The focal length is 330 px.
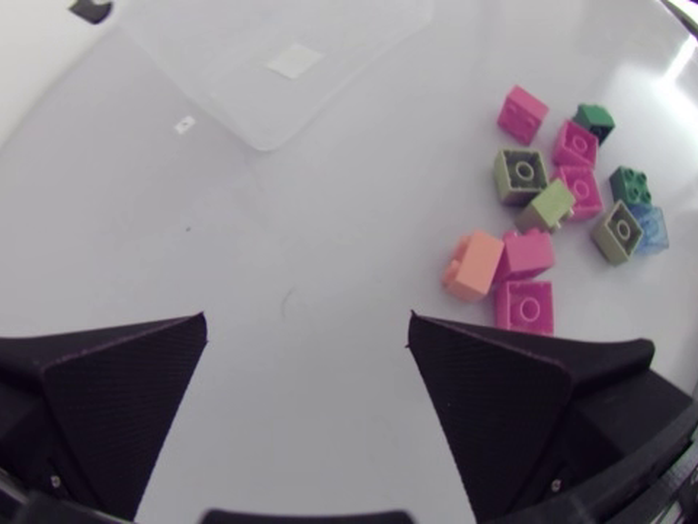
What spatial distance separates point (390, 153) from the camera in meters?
0.221

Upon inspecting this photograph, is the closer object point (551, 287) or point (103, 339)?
point (103, 339)

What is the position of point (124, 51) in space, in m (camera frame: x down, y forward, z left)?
(-0.296, 0.313, 0.309)

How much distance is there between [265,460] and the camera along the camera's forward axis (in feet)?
0.567

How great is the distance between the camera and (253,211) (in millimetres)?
219

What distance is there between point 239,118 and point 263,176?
0.218ft

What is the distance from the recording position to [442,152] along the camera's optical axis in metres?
0.218

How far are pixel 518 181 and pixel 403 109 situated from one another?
0.102m

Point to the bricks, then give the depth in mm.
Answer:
(553, 204), 170 mm

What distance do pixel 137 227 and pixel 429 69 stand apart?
0.279 meters

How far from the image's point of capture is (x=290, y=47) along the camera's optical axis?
26.4cm

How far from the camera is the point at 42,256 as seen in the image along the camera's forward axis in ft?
0.758

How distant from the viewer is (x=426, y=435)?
0.171 metres

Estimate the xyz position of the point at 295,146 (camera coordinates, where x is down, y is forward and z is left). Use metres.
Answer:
(-0.085, 0.230, 0.038)

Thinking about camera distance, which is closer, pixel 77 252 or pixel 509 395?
pixel 509 395

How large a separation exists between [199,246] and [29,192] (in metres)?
0.306

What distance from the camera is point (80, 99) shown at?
297mm
